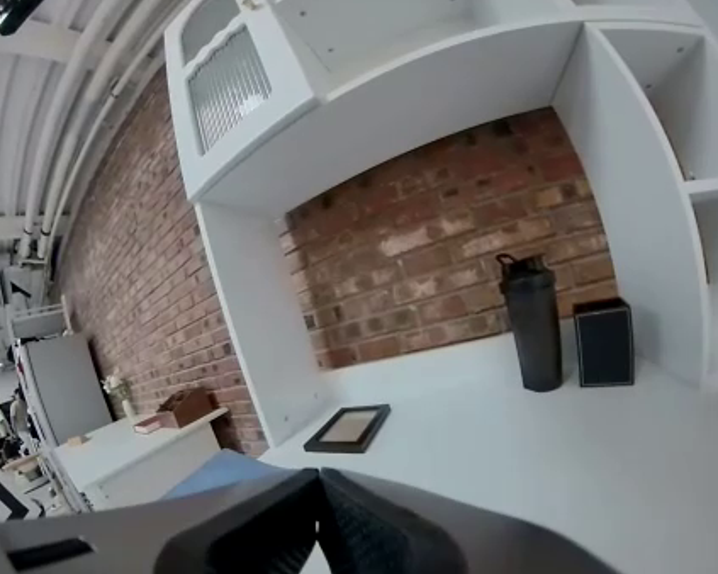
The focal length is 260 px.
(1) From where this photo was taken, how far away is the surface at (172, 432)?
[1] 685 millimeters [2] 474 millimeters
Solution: [1] 685 millimeters
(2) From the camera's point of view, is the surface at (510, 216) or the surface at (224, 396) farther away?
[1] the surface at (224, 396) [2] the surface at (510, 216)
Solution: [1] the surface at (224, 396)
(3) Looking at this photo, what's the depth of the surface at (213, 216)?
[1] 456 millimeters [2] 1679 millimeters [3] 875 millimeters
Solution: [1] 456 millimeters
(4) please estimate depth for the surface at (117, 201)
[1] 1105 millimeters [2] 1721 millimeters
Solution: [1] 1105 millimeters
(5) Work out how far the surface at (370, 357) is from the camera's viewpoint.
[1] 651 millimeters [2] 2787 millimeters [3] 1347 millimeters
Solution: [1] 651 millimeters
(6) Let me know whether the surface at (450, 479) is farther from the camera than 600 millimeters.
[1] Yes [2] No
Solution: [2] No
